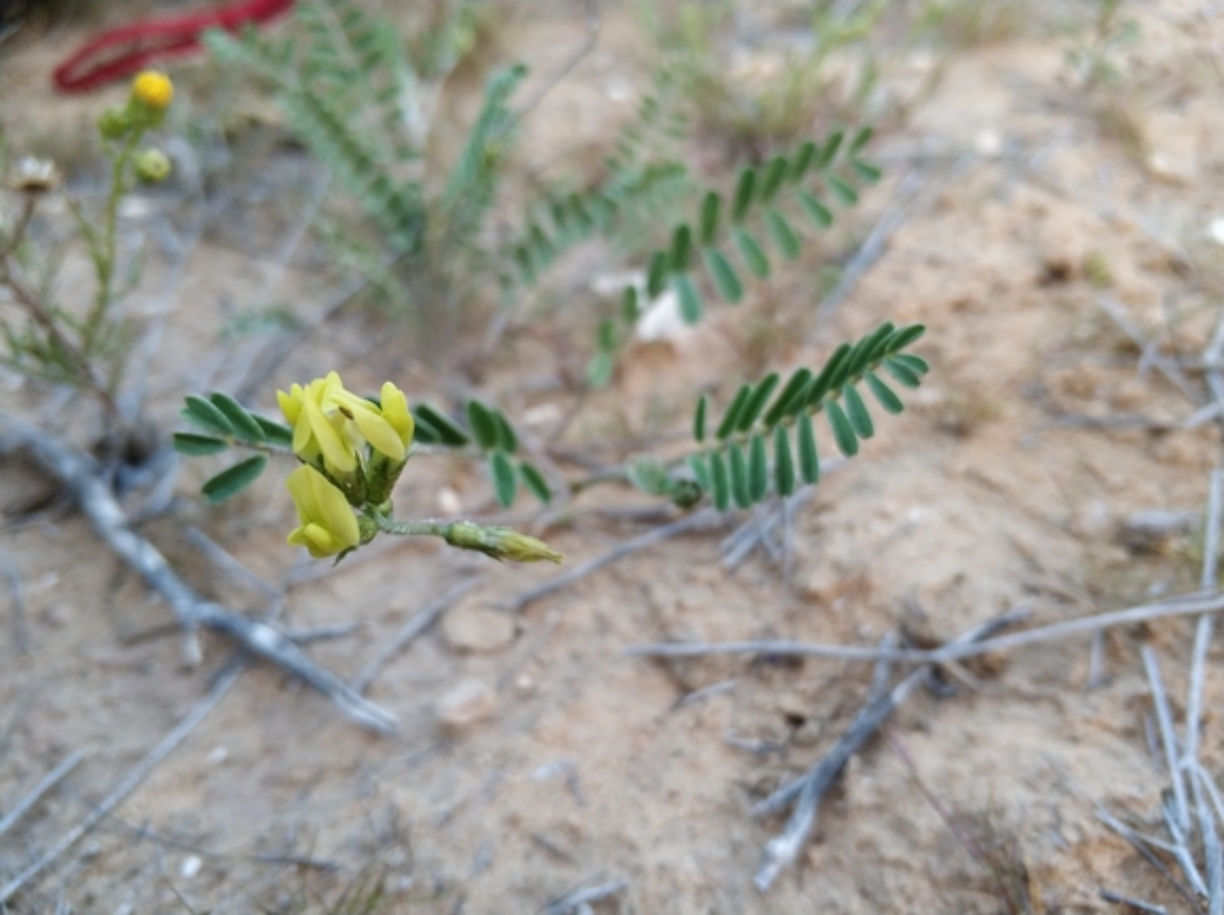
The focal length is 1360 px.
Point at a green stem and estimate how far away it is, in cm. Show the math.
Location: (108, 241)
Endpoints: (87, 351), (132, 134)
Apparent size = sqrt((132 - 87)^2 + (351 - 134)^2) = 222 px
Actual size: about 5.1 cm
Distance = focal length * actual size / apparent size = 1360 * 5.1 / 222 = 31.2 cm
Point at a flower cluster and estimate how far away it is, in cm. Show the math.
Location: (343, 459)
Endpoints: (330, 554), (339, 377)
Apparent size = sqrt((339 - 330)^2 + (554 - 377)^2) = 177 px
Actual size: about 3.1 cm
Distance = focal length * actual size / apparent size = 1360 * 3.1 / 177 = 23.8 cm
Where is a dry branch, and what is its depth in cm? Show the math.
Location: (838, 759)
Endpoints: (753, 880), (1011, 611)
Apparent size = sqrt((1011 - 753)^2 + (880 - 611)^2) = 373 px
Actual size: about 7.5 cm
Distance = focal length * actual size / apparent size = 1360 * 7.5 / 373 = 27.3 cm
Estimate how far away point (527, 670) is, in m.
0.314
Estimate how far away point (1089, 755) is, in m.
0.272
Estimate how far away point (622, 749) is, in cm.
29.6
